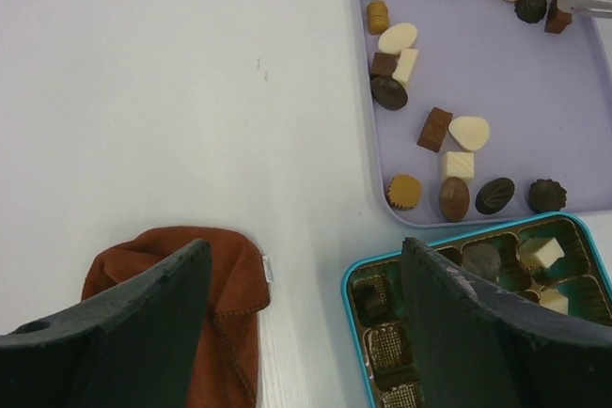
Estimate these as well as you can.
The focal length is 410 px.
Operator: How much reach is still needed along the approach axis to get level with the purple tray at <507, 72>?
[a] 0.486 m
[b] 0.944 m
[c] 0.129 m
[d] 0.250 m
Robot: d
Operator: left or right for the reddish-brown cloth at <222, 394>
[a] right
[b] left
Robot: b
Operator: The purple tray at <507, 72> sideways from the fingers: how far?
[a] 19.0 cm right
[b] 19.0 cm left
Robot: a
